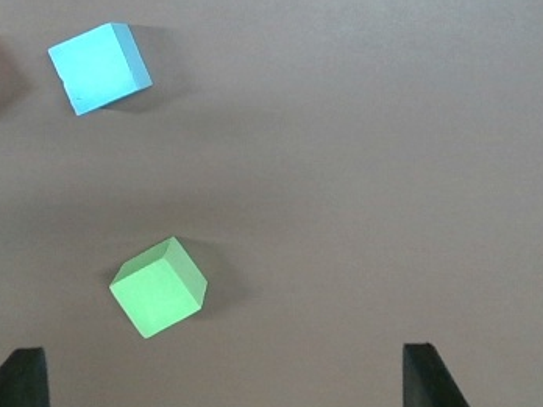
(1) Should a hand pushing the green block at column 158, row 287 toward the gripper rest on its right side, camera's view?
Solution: no
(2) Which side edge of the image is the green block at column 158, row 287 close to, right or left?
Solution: left
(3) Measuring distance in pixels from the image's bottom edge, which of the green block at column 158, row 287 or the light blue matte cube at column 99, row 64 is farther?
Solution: the light blue matte cube
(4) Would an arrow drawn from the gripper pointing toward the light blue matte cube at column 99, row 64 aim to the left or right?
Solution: left
